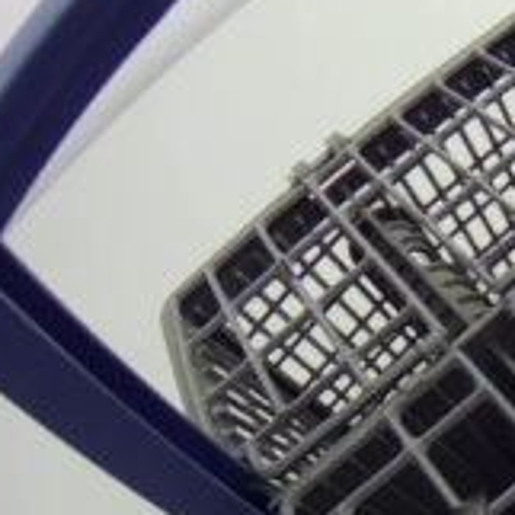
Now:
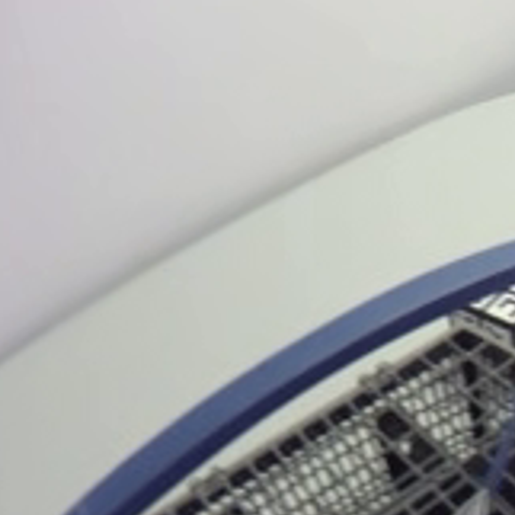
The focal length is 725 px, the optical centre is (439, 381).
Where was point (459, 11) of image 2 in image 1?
out of view
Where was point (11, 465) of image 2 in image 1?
[96, 271]
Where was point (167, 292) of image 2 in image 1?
[268, 23]
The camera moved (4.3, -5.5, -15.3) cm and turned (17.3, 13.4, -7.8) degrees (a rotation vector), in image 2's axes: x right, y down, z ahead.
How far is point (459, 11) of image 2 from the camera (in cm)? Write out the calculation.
In image 1: out of view, so can't triangulate
Depth by eye ≈ 80.8 cm
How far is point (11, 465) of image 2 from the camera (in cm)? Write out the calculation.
In image 1: (96, 271)
Lens distortion: too large to triangulate
Depth by eye ≈ 52.6 cm
